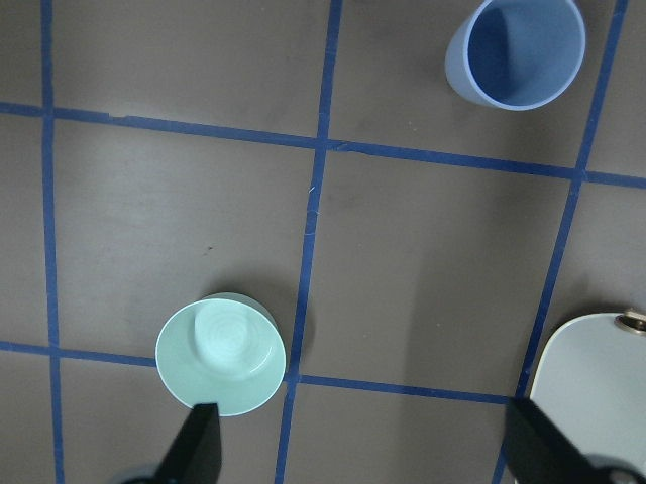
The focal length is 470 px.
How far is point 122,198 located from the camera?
435 mm

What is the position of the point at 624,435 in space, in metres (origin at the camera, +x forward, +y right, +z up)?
(0.488, 0.313, -0.202)

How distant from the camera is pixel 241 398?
0.454 m

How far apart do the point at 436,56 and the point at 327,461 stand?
42.2 centimetres

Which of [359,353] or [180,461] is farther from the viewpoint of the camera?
[359,353]

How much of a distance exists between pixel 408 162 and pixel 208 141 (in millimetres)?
180

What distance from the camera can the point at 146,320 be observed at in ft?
1.533

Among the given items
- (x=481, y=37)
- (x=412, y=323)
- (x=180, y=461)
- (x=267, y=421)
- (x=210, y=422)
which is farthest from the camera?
(x=267, y=421)

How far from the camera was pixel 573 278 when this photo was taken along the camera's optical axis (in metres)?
0.452

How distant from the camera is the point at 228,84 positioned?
1.336 ft

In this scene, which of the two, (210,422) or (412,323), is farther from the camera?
(412,323)

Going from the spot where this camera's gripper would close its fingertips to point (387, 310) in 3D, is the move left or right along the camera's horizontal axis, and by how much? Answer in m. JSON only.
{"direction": "right", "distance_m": 0.049}

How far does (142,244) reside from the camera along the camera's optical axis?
446mm

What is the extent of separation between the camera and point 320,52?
40.0 cm

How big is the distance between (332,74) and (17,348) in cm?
41.5

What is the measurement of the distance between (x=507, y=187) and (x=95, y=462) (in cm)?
51.8

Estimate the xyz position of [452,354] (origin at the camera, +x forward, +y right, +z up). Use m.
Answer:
(0.474, 0.129, -0.114)

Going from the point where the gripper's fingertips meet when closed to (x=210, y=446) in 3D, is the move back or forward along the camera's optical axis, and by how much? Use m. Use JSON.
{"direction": "back", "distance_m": 0.026}

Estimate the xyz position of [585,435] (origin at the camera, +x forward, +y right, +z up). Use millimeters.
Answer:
(488, 272, -202)

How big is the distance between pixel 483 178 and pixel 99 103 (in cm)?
34.9

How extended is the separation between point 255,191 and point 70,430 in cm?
33.4

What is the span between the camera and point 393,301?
460 millimetres

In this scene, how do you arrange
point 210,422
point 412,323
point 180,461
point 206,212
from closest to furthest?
point 180,461 → point 210,422 → point 206,212 → point 412,323

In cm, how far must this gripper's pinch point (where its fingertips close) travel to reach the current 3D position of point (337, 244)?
29.0

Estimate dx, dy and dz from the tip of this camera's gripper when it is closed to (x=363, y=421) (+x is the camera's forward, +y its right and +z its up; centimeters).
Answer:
(33.6, 2.9, -13.3)

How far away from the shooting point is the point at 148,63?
40.3 cm

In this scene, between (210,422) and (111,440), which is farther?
(111,440)
